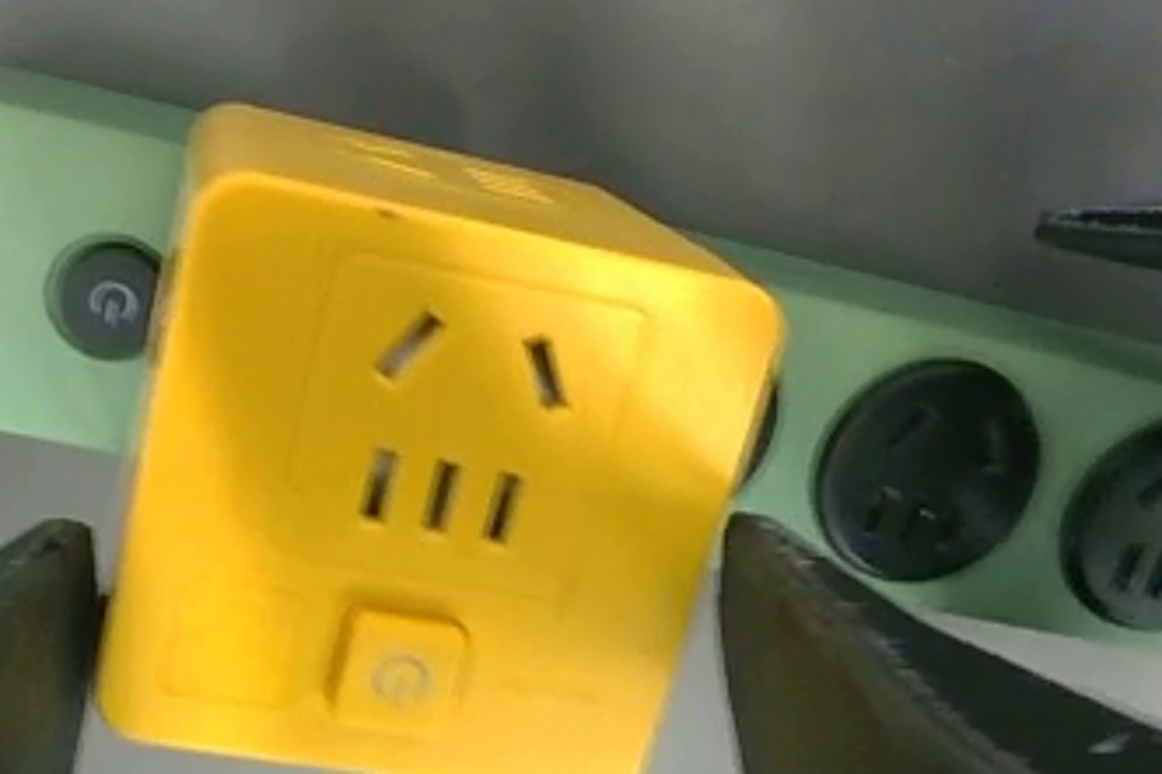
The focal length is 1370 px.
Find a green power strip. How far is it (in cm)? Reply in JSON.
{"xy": [1009, 499], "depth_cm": 21.0}
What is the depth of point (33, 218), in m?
0.179
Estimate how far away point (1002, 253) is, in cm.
23.1
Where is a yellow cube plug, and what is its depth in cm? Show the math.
Location: (432, 464)
Endpoints: (140, 414), (718, 520)
Size in the image = sqrt((718 - 140)^2 + (520 - 414)^2) = 588 px
Real size ≈ 5.8 cm
Distance = focal length * real size / size in the image = 1370 * 5.8 / 588 = 13.5 cm
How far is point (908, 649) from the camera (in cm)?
10.4
